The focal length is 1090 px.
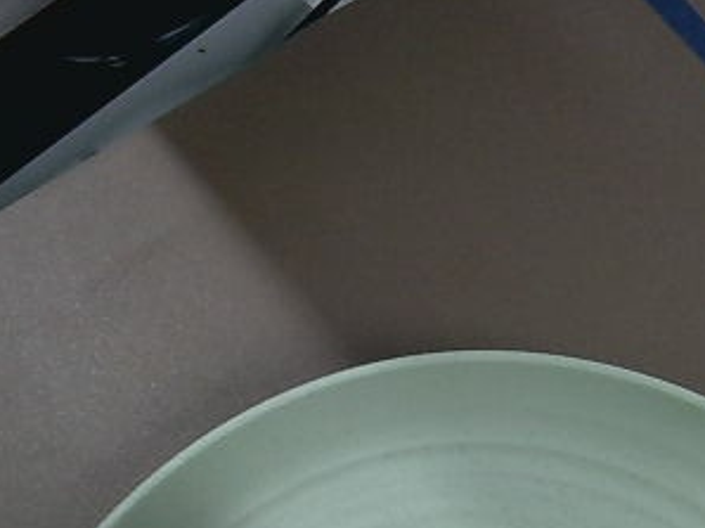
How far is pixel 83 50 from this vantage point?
38.1 centimetres

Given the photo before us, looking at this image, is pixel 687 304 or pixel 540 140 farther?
pixel 540 140

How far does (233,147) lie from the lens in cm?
32.0

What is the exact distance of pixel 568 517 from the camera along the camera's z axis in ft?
0.870

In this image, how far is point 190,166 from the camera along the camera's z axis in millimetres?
317

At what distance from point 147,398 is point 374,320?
6.4 centimetres

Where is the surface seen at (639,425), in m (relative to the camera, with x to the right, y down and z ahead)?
(0.070, 0.039, 0.264)

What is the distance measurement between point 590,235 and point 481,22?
7.9 cm

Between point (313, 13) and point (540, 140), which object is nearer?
point (540, 140)

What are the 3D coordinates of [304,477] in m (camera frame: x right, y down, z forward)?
(-0.012, 0.052, 0.260)

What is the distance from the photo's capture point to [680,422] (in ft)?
0.856

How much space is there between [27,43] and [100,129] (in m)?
0.049

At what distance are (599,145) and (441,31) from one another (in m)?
0.060

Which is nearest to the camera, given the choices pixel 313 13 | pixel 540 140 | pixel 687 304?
pixel 687 304

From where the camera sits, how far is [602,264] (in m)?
0.308

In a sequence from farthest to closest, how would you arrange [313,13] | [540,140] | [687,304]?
[313,13], [540,140], [687,304]

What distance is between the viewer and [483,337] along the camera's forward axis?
11.65 inches

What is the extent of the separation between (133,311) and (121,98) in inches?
5.34

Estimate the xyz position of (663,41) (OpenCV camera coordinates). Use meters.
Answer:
(0.095, -0.068, 0.345)

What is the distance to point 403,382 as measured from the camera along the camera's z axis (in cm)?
26.3

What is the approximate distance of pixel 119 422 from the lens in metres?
0.280

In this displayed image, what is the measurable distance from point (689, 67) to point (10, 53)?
213 mm

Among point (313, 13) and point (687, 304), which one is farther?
point (313, 13)
